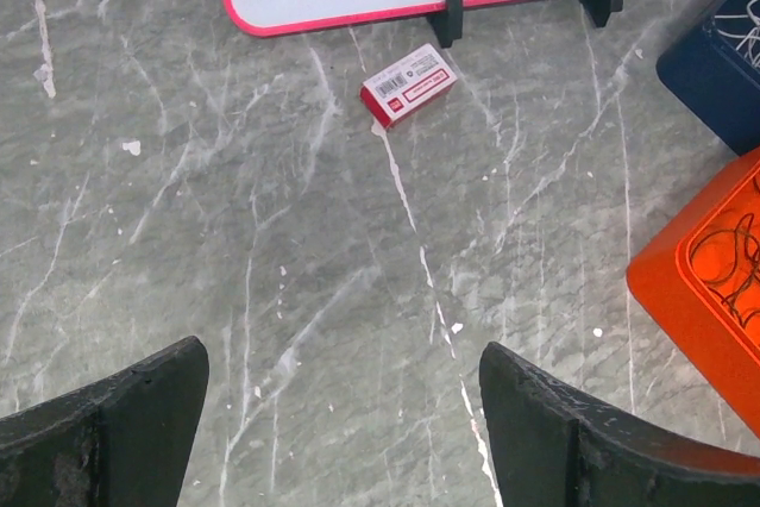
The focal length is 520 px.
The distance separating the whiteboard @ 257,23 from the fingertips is 314 mm.
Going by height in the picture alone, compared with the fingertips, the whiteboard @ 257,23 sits higher.
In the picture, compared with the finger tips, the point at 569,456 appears lower.
